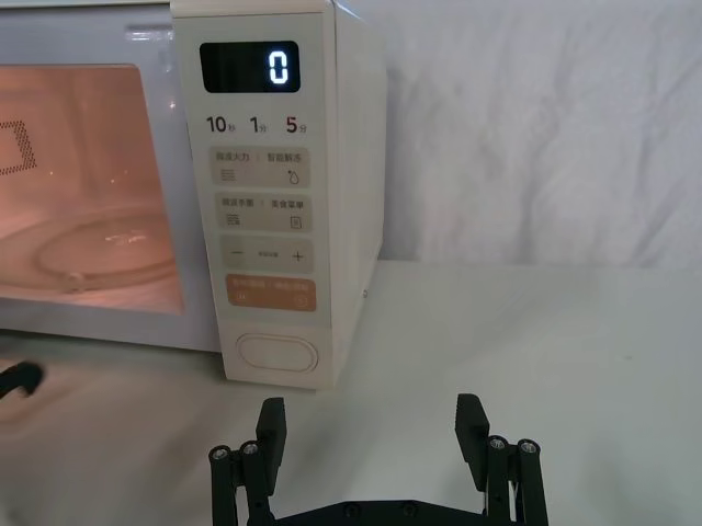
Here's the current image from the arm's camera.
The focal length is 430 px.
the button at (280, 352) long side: 5.6 centimeters.
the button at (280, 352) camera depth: 29.3 centimeters.
